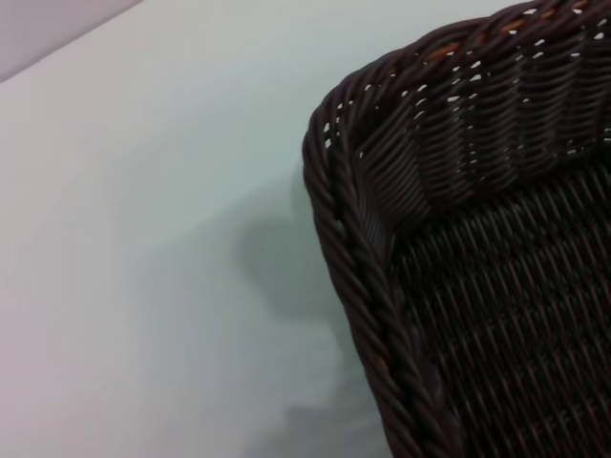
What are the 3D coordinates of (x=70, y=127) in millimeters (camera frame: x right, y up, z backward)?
(-140, 64, -358)

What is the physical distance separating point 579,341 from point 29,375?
277 mm

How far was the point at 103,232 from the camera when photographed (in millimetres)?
330

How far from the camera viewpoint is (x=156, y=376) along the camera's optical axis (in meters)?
0.299

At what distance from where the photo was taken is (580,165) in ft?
0.990

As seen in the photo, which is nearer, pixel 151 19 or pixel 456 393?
pixel 456 393

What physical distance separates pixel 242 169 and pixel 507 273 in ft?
0.499

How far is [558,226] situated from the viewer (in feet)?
0.962

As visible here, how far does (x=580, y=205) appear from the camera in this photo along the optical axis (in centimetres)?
29.5

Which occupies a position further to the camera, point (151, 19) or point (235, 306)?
point (151, 19)

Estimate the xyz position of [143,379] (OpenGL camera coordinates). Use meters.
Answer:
(-0.080, -0.076, -0.300)

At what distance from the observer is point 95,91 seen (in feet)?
1.193

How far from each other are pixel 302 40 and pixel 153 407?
0.225 metres

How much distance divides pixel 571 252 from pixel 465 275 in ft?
0.171

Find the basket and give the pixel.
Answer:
(368, 285)

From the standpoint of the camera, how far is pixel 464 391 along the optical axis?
10.75 inches

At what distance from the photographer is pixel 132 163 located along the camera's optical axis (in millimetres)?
342
